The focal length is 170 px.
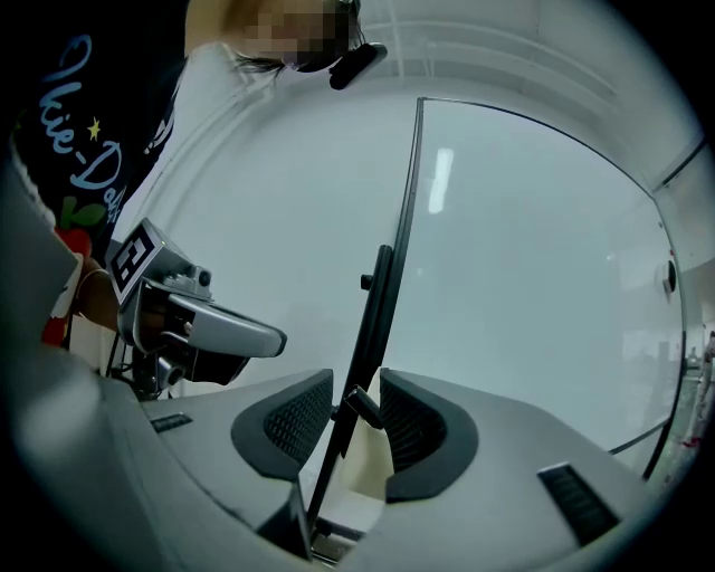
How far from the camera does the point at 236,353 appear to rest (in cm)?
12.1

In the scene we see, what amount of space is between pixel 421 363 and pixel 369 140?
1.055 m

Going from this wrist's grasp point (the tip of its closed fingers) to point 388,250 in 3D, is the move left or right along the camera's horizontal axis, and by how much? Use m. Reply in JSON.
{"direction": "right", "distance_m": 0.049}

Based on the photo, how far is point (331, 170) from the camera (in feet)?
2.443

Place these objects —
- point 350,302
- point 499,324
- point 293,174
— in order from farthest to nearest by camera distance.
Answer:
point 293,174 → point 350,302 → point 499,324

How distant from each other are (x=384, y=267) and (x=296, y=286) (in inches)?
19.24

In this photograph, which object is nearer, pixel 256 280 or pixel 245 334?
pixel 245 334

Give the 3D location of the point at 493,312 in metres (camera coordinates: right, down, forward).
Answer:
(0.186, 0.035, 0.197)

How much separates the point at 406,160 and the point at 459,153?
50.2 centimetres

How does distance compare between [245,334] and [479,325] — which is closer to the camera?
[245,334]

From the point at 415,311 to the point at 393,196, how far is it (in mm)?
569

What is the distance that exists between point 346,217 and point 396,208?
0.647ft

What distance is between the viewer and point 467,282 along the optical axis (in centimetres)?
21.4

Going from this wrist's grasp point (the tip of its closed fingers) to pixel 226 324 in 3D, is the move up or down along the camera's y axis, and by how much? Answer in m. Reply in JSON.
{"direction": "up", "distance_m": 0.023}

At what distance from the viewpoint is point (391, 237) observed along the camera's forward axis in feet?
1.921

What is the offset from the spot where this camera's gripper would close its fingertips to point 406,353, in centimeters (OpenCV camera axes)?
(6.9, 3.5, 10.5)

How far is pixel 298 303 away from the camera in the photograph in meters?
0.619

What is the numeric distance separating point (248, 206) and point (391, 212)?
0.836 m

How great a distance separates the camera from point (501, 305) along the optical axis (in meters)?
0.196

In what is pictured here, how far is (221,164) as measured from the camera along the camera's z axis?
1.139m

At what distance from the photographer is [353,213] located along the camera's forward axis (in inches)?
25.48

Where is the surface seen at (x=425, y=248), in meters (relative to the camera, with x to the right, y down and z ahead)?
(0.098, -0.057, 0.239)

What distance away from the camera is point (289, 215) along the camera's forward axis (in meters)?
0.733

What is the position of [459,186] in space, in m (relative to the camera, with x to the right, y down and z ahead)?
(0.179, -0.179, 0.248)

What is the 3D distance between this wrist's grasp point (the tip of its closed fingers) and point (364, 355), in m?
0.120

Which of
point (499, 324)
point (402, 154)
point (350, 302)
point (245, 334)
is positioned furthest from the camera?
point (402, 154)
